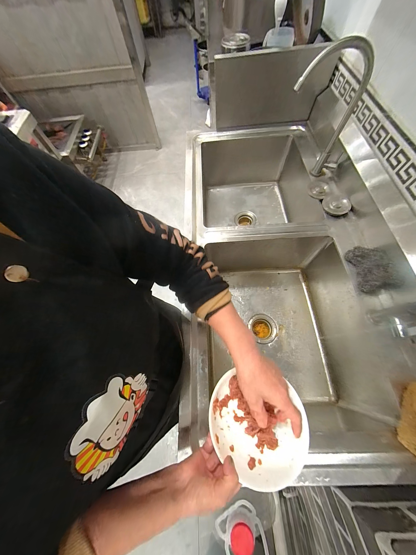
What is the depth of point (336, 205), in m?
0.589
